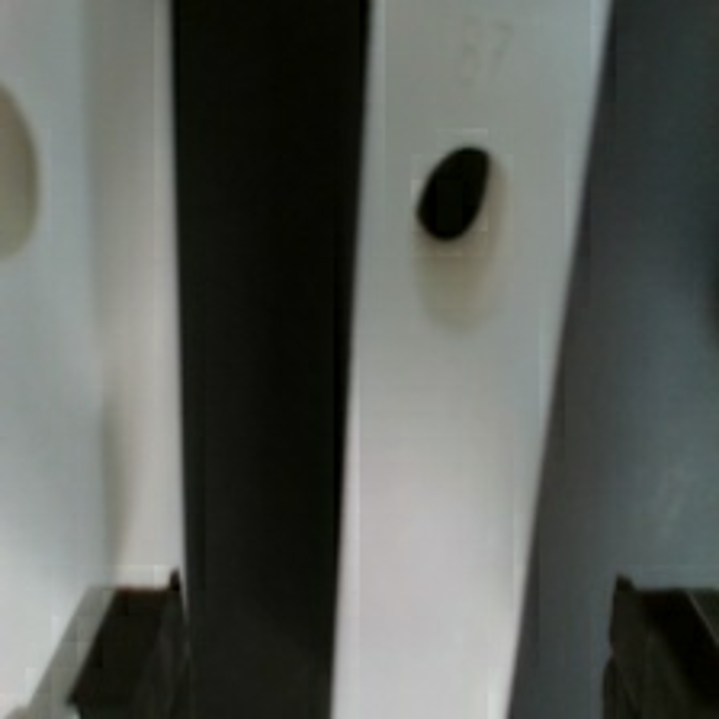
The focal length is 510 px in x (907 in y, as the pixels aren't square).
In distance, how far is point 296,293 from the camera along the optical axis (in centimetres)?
10.8

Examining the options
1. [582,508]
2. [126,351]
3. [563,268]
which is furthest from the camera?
[582,508]

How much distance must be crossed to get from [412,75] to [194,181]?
0.05m

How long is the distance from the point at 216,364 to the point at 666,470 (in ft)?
0.33

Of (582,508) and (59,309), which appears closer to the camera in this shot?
(59,309)

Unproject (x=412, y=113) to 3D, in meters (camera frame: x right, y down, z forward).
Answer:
(0.007, -0.019, 0.070)

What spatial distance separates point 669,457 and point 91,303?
0.376ft

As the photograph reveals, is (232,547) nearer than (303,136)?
No

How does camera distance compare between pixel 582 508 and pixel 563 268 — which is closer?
pixel 563 268

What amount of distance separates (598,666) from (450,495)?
0.214 ft

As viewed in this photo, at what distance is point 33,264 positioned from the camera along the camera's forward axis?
0.260 ft

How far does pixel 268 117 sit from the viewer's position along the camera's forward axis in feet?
0.33

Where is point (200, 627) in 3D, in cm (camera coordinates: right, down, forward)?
(-4.1, 3.8, 12.6)

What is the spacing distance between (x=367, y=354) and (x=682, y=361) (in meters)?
0.07

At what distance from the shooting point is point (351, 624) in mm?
87

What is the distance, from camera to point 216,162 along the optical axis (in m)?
0.10

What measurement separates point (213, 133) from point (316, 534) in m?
0.06

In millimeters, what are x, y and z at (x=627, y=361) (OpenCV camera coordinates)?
(55, 1, 106)

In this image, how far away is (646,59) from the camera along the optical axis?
0.309 ft

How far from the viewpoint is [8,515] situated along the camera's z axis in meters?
0.09

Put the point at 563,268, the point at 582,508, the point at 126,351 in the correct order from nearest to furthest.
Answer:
the point at 563,268 < the point at 126,351 < the point at 582,508

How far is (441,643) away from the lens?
87 millimetres

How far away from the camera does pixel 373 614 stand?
8.6 cm
